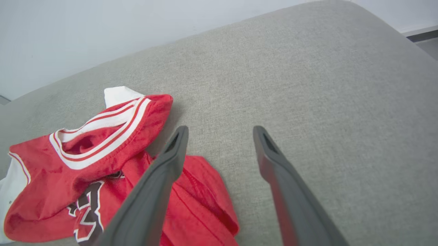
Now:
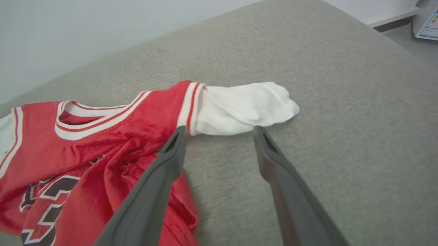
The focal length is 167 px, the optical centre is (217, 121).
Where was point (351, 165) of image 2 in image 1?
[388, 193]
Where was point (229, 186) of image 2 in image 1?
[267, 197]
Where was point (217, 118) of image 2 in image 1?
hidden
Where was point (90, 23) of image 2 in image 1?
[126, 15]
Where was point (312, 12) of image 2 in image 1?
[356, 24]
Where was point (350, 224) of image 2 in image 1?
out of view
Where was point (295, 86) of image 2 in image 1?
[336, 106]
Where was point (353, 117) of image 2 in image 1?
[393, 145]
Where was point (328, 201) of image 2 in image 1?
[362, 224]
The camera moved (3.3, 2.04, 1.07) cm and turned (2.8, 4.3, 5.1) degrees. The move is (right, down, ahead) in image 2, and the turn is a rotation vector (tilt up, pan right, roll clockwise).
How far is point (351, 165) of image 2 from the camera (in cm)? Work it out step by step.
Match in image 1: (388, 193)
Lens distortion: too large to triangulate
Estimated depth ≈ 13.9 cm
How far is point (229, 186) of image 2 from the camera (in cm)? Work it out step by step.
Match in image 1: (267, 197)
Lens distortion: small
With the camera's turn undone = (267, 197) rotated by (-2.8, -4.3, -5.1) degrees = (261, 201)
Disparity in x = 261 − 229 = 32 px
Pixels from centre = 261 − 217 = 44 px
Depth = (focal length × move right − pixels from centre × move ahead) ÷ disparity = (167 × 3.3 − 44 × 1.07) ÷ 32 = (551.1 − 47.08) ÷ 32 = 504.02 ÷ 32 = 15.8 cm
